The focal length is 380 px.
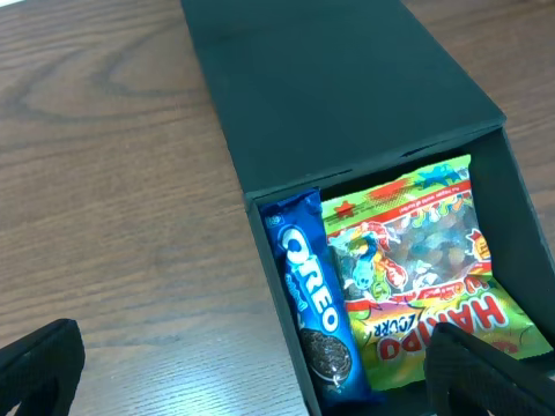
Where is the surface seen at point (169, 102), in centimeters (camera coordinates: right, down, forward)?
(-10.2, -9.9, 34.6)

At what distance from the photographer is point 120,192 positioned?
334 mm

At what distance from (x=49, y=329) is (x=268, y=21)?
0.346 metres

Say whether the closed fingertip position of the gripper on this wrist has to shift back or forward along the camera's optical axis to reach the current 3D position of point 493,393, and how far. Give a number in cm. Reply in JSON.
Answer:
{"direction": "back", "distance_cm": 2.2}

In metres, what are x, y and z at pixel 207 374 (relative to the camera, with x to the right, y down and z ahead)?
(-0.062, 0.147, 0.326)

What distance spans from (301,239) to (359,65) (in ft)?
0.513

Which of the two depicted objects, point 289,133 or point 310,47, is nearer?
point 289,133

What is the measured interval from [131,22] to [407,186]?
29.9cm

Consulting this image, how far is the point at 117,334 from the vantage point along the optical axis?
1.056 feet

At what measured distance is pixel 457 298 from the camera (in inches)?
12.76

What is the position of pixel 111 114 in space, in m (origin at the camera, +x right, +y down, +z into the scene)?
(-0.155, -0.087, 0.340)

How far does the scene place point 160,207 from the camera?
1.102 feet

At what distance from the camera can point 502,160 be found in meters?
0.293

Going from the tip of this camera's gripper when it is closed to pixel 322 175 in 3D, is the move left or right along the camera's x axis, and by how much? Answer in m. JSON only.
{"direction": "right", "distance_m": 0.039}

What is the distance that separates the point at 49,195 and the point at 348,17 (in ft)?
1.057

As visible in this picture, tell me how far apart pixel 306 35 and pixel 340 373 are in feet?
0.958

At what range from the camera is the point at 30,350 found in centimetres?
7.2

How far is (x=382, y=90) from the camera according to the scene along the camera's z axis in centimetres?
30.6

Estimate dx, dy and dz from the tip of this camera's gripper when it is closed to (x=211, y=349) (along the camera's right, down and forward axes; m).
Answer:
(-0.051, 0.092, 0.234)

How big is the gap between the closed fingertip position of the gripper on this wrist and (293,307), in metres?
0.210

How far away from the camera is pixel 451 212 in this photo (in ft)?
1.069

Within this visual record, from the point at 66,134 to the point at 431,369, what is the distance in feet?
1.152

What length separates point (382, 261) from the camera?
321 mm

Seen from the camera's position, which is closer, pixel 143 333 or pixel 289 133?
pixel 289 133

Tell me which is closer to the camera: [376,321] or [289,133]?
[289,133]
